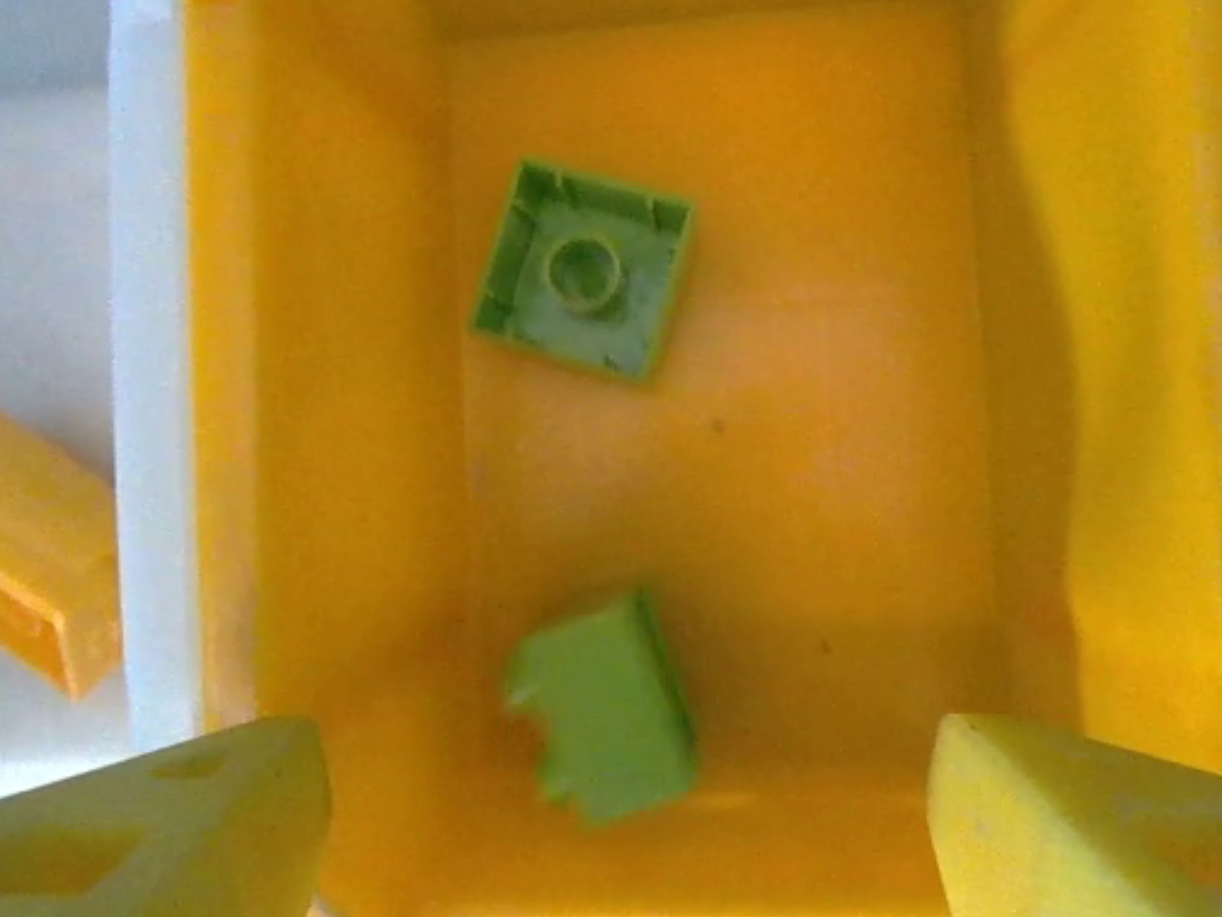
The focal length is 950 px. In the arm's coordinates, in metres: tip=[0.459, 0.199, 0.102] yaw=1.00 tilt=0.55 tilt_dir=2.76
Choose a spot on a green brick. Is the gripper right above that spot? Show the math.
Green brick: pixel (601, 705)
Where the gripper would land: (667, 661)
Gap right in the picture ≈ -0.010 m
Gap up in the picture ≈ -0.006 m
Picture right, in the arm's axes = (cos(yaw), sin(yaw)) = (cos(1.00), sin(1.00)) = (0.540, 0.841)
Picture up, in the arm's axes = (-sin(yaw), cos(yaw)) = (-0.841, 0.540)
Move = gap right * picture right + gap up * picture up = -0.010 * (0.540, 0.841) + (-0.006) * (-0.841, 0.540) = (0.000, -0.012) m
New position = tip + move = (0.459, 0.199) + (0.000, -0.012) = (0.459, 0.187) m
Distance to move = sqrt(0.000^2 + (-0.012)^2) = 0.012 m
Lined up (within 0.02 m)? 0.012 < 0.02, so yes
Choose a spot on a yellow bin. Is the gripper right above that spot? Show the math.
Yellow bin: pixel (1143, 308)
Where the gripper would land: (667, 661)
Gap right in the picture ≈ 0.060 m
Gap up in the picture ≈ 0.048 m
Picture right, in the arm's axes = (cos(yaw), sin(yaw)) = (cos(1.00), sin(1.00)) = (0.540, 0.841)
Picture up, in the arm's axes = (-sin(yaw), cos(yaw)) = (-0.841, 0.540)
Move = gap right * picture right + gap up * picture up = 0.060 * (0.540, 0.841) + 0.048 * (-0.841, 0.540) = (-0.008, 0.076) m
New position = tip + move = (0.459, 0.199) + (-0.008, 0.076) = (0.451, 0.275) m
Distance to move = sqrt((-0.008)^2 + 0.076^2) = 0.076 m
Lined up (within 0.02 m)? 0.076 >= 0.02, so no
